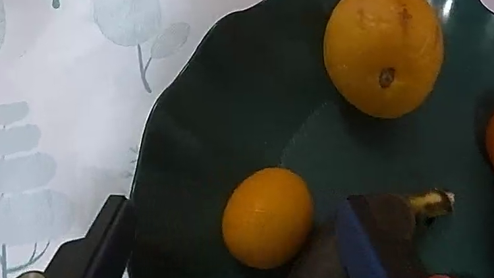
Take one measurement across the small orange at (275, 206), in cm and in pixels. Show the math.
Real size ≈ 3.6 cm
Edge pixels: (239, 261), (297, 174)
Size in pixels = √((297 − 239)² + (261 − 174)²) = 105 px
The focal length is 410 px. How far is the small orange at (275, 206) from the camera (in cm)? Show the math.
Distance from the camera = focal length × real size ÷ size in pixels = 410 × 3.6 ÷ 105 = 14.1 cm
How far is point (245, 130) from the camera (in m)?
0.163
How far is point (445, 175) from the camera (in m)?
0.161
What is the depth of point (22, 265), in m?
0.144
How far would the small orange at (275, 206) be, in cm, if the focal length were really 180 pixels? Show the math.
Distance from the camera = focal length × real size ÷ size in pixels = 180 × 3.6 ÷ 105 = 6.2 cm
